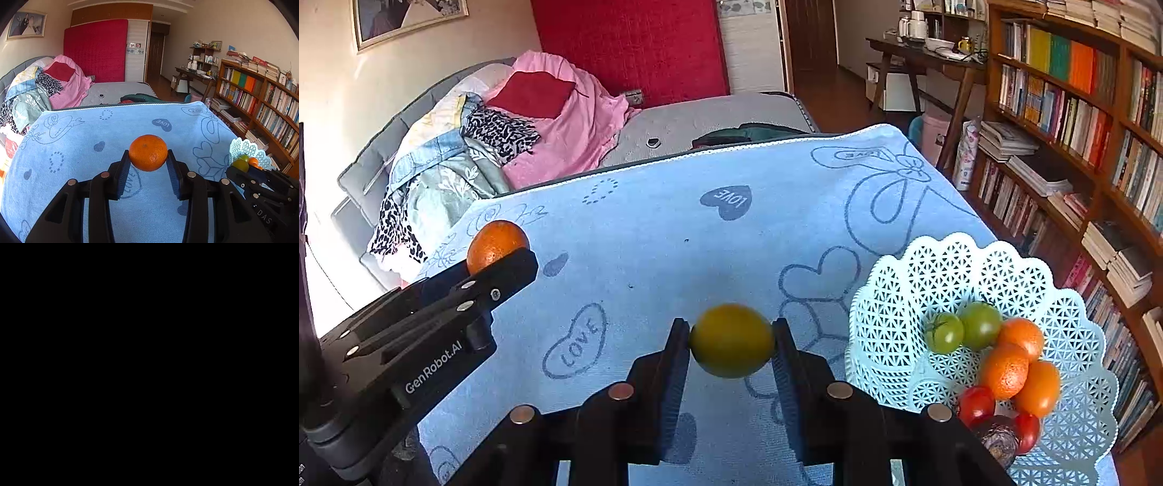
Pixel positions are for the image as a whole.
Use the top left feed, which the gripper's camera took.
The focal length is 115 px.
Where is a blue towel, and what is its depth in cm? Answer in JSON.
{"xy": [93, 134], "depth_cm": 31.0}
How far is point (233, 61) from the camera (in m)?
1.07
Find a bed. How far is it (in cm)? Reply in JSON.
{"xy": [116, 91], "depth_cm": 159.9}
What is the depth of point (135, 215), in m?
0.15
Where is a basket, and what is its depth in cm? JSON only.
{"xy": [243, 148], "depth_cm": 26.3}
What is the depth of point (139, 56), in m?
2.86
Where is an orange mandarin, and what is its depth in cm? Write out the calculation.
Pixel: (148, 152)
Edge pixels: (128, 153), (167, 153)
Size in pixels = 167 - 128 = 39 px
True size ≈ 3.7 cm
Distance from the camera = focal length · true size / size in pixels = 115 · 3.7 / 39 = 10.9 cm
